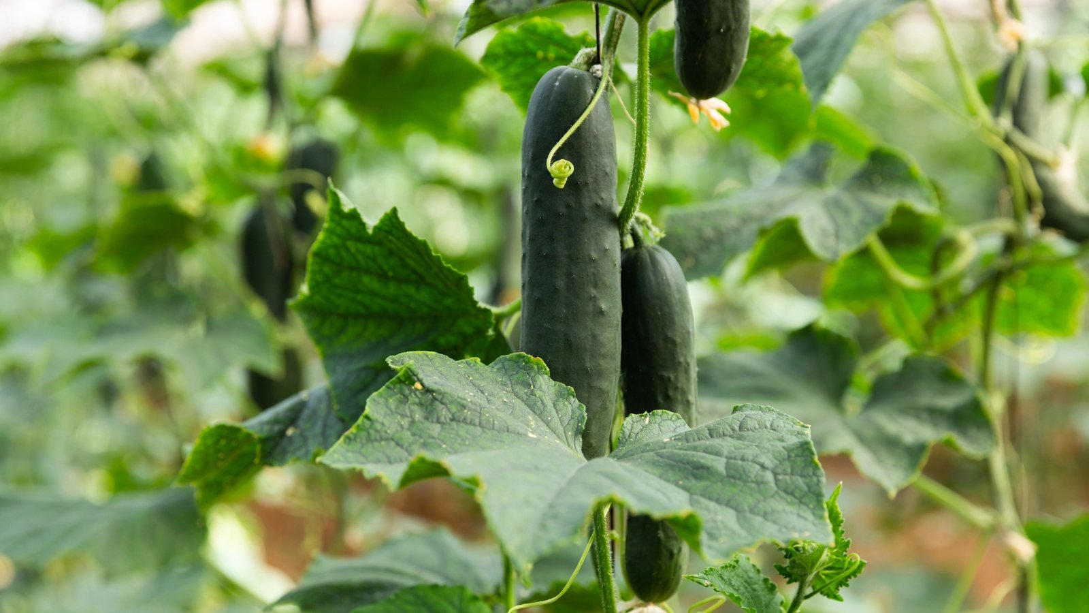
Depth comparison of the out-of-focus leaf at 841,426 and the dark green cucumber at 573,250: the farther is the out-of-focus leaf.
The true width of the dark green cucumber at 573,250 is 3.6 centimeters.
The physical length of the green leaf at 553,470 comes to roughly 16.1 centimeters.
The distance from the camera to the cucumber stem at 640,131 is 51.5 centimeters.
